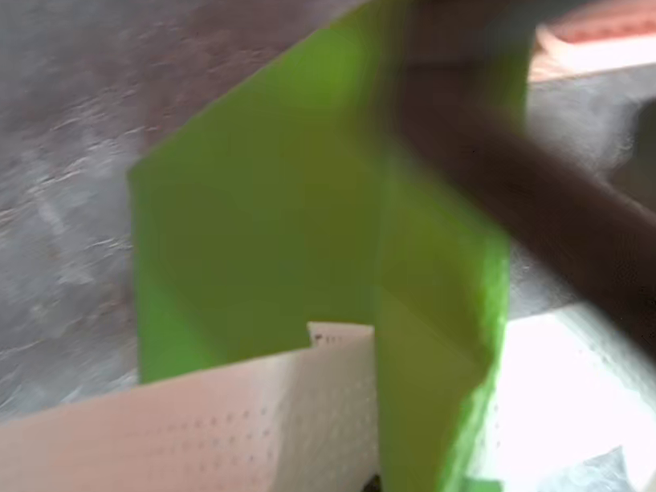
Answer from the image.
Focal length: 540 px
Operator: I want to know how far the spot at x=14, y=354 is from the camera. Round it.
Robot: 28 cm
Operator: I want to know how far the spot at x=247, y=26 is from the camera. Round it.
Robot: 29 cm
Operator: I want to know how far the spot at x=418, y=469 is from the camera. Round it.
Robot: 8 cm
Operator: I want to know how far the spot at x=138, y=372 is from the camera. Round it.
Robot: 28 cm
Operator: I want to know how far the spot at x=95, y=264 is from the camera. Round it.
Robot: 28 cm
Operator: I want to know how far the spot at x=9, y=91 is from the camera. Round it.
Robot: 28 cm
